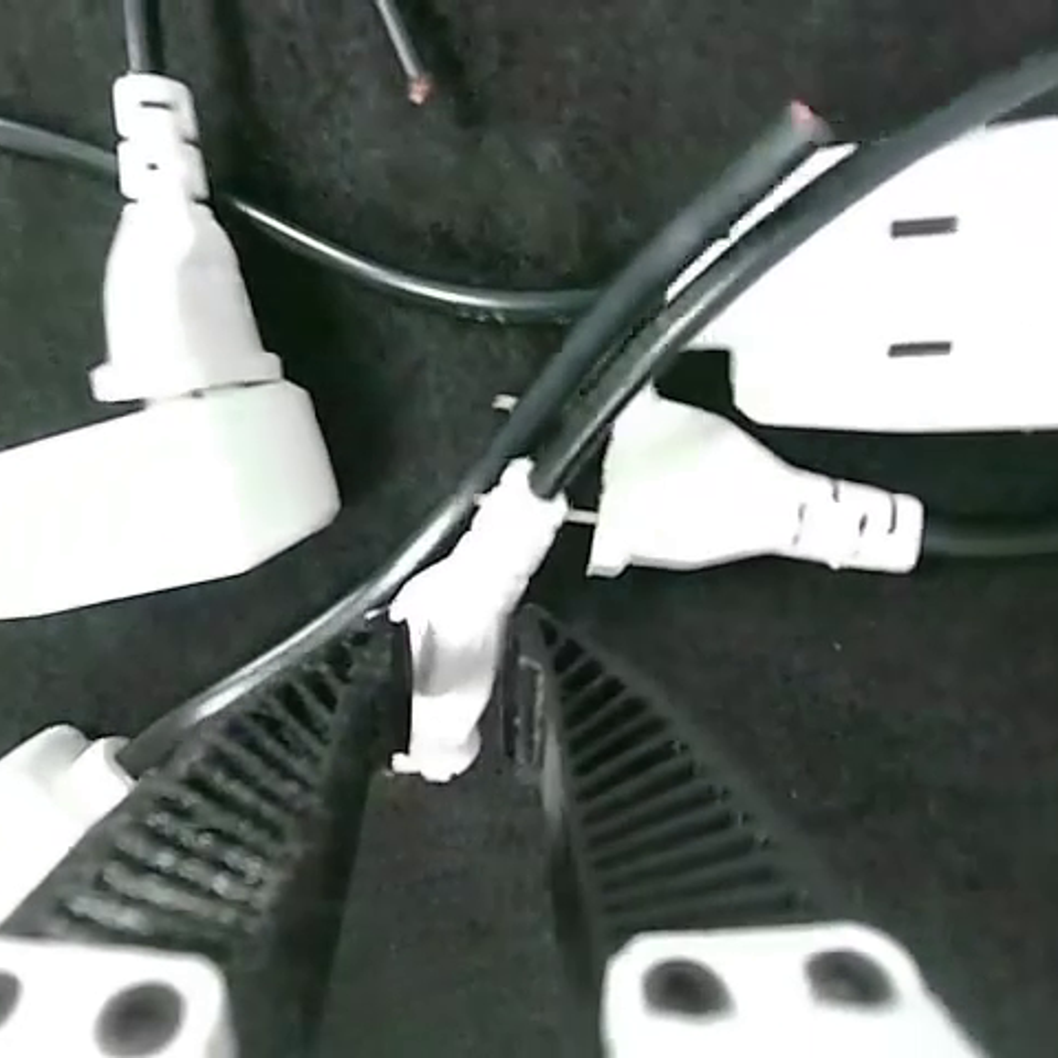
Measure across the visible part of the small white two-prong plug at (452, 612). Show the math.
Actual size ≈ 1.5 cm
Endpoints: (398, 593), (504, 632)
Size in pixels = √((504 - 398)² + (632 - 593)²) = 113 px
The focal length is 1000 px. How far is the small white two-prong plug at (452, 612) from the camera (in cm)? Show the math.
Depth = focal length × actual size / size in pixels = 1000 × 1.5 / 113 = 13.3 cm
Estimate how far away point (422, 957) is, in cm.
15.8
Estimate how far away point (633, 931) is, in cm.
8.3
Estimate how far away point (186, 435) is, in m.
0.121
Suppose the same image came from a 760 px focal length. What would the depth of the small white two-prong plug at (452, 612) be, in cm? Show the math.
Depth = focal length × actual size / size in pixels = 760 × 1.5 / 113 = 10.1 cm
